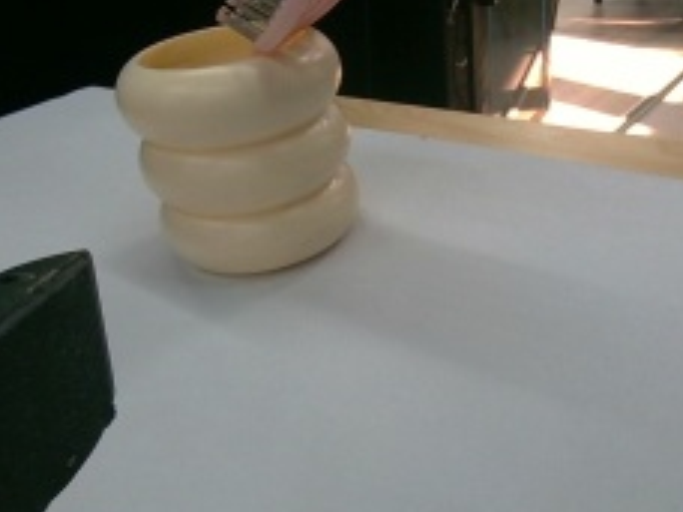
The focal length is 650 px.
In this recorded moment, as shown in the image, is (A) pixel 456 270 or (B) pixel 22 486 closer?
(B) pixel 22 486

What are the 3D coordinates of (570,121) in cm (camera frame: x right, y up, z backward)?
(81.6, 47.8, -228.5)

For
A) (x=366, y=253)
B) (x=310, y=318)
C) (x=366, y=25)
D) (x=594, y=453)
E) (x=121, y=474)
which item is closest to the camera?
(x=594, y=453)

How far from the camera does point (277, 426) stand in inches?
9.05

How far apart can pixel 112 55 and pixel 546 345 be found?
1.313m

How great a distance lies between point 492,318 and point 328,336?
68 millimetres

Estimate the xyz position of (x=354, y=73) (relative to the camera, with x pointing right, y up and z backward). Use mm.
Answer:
(33, 411, -1488)

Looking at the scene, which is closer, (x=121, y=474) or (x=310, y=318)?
(x=121, y=474)

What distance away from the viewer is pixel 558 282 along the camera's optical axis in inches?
10.89

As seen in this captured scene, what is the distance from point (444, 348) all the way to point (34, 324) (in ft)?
0.631

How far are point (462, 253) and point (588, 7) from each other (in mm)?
3831

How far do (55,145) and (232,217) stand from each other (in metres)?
0.292

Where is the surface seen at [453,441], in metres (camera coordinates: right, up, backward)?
(0.037, -0.061, -0.211)

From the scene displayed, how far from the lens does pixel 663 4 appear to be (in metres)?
3.497

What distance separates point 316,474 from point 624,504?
9.4 cm

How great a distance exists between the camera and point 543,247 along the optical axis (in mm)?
302

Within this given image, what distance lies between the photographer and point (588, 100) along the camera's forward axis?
242.7cm

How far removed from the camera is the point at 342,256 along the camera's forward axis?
0.326 metres

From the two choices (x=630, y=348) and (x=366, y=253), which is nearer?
(x=630, y=348)

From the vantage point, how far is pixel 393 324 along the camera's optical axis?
10.60 inches

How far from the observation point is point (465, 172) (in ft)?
1.267

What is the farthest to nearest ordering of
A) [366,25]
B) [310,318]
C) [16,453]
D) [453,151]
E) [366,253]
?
[366,25], [453,151], [366,253], [310,318], [16,453]

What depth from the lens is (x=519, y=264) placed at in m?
0.294
